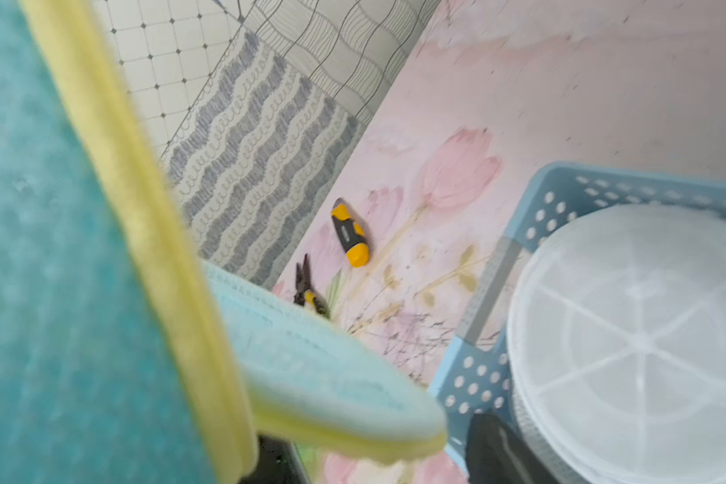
the white round lid left-right relation to gripper - right
